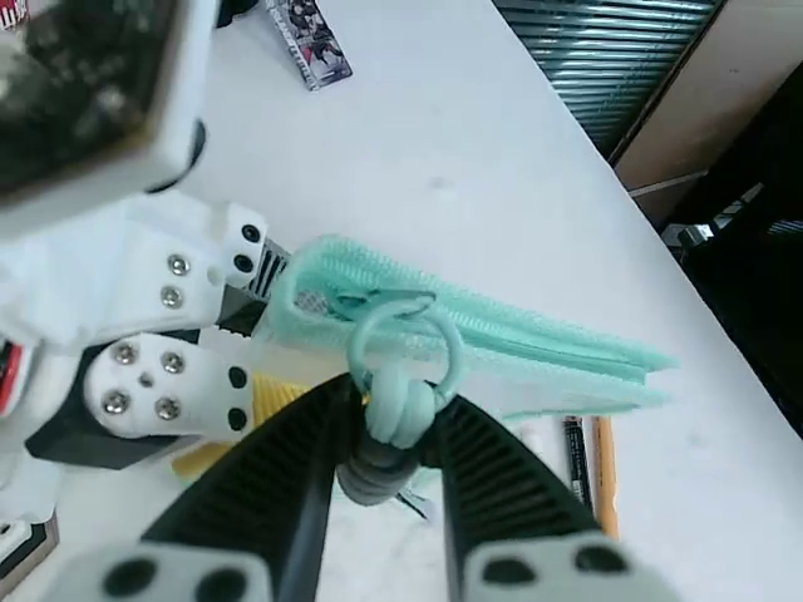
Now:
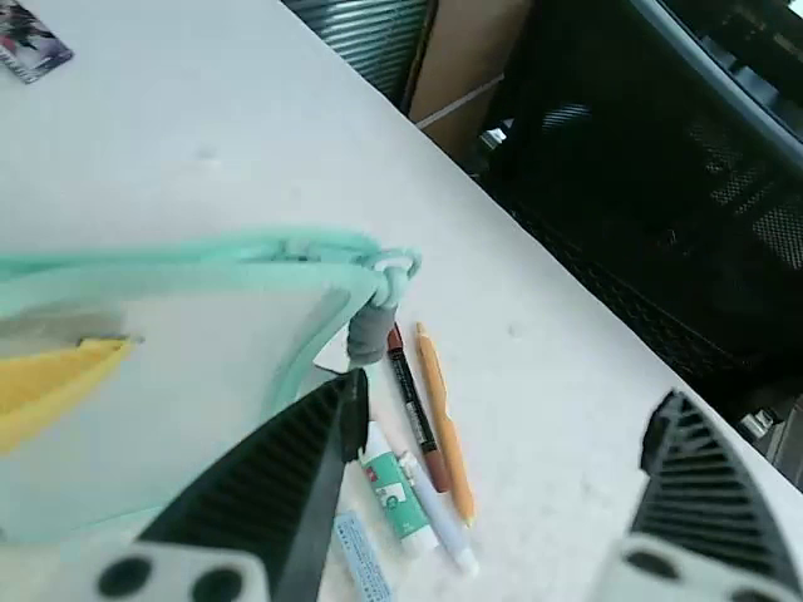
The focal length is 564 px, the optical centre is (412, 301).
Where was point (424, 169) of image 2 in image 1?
[637, 250]
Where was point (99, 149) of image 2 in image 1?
[357, 162]
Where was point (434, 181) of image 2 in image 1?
[645, 264]
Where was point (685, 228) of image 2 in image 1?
out of view
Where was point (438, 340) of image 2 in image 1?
[618, 426]
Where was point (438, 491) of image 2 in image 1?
hidden
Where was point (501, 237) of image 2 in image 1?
[703, 340]
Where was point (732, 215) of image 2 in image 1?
out of view
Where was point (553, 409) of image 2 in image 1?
[725, 540]
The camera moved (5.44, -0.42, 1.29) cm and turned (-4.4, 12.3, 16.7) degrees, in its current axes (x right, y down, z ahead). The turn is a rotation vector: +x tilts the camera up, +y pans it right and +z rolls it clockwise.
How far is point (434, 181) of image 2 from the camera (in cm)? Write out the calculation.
Match in image 1: (645, 264)
Lens distortion: small
With the camera's turn undone = (645, 264) rotated by (4.4, -12.3, -16.7) degrees = (491, 179)
Shift in x = 491 − 434 = 57 px
Pixels from centre = 491 − 412 = 79 px
Depth = (focal length × move right − pixels from centre × move ahead) ÷ shift = (564 × 5.44 − 79 × 1.29) ÷ 57 = (3068.16 − 101.91) ÷ 57 = 2966.25 ÷ 57 = 52.0 cm
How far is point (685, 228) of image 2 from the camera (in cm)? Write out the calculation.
Match in image 1: out of view, so can't triangulate
Estimated depth ≈ 55.9 cm
